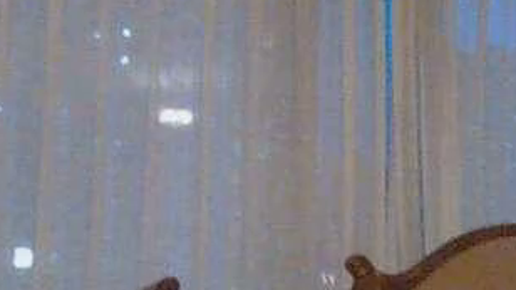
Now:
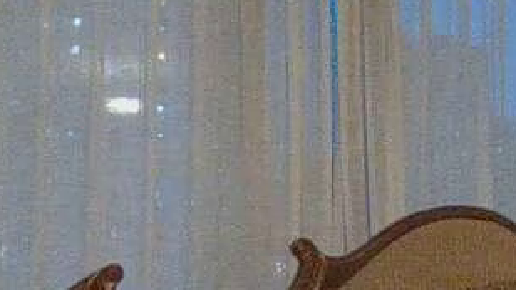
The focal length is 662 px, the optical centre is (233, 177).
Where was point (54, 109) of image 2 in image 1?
[111, 123]
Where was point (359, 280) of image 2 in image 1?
out of view
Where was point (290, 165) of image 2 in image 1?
[344, 179]
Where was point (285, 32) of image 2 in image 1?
[339, 47]
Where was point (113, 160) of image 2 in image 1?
[168, 173]
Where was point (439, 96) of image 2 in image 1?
[496, 110]
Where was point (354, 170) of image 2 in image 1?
[408, 185]
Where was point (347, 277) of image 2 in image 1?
out of view
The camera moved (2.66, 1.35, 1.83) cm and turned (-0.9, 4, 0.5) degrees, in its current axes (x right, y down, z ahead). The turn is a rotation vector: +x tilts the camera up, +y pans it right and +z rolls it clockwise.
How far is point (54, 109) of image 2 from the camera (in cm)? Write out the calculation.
Match in image 1: (111, 123)
Lens distortion: small
Corrected for the turn = (111, 123) rotated by (0.9, -4, -0.5) degrees = (62, 113)
Disparity in x = 62 - 54 = 8 px, too small to triangulate
Depth ~ 250.0 cm
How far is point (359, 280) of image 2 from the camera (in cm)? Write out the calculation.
Match in image 1: out of view, so can't triangulate
Depth ~ 199.3 cm
